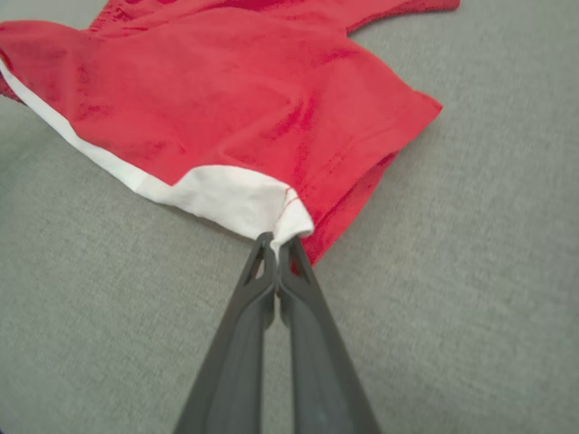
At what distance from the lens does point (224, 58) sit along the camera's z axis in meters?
0.192

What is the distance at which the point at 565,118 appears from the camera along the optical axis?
0.582 ft

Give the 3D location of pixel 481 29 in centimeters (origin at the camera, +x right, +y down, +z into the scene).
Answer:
(13.8, -13.5, 22.0)

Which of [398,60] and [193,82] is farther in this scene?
[398,60]

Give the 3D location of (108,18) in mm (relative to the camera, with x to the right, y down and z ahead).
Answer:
(-168, -186, 259)

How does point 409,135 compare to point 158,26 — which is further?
point 158,26

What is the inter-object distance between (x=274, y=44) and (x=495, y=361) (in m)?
0.209

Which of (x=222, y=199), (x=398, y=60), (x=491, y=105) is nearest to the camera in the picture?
(x=222, y=199)

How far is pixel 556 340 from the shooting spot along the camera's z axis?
0.435ft

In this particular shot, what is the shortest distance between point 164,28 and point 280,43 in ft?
0.297

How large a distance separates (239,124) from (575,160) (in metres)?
0.183

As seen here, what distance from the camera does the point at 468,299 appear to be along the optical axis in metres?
0.143

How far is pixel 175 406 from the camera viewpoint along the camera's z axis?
0.475 ft

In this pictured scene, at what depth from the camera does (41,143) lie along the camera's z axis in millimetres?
231

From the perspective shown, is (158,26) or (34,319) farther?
(158,26)

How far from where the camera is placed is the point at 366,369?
5.41 inches

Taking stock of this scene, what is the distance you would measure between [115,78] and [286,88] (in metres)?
0.120

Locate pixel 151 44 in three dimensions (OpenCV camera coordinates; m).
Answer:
(-0.098, -0.123, 0.203)

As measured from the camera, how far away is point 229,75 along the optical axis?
0.606 feet

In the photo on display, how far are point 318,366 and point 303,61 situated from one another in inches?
7.13

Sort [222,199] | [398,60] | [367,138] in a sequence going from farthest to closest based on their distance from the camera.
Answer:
1. [398,60]
2. [367,138]
3. [222,199]

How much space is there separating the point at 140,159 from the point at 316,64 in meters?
0.126

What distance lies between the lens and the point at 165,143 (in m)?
0.179
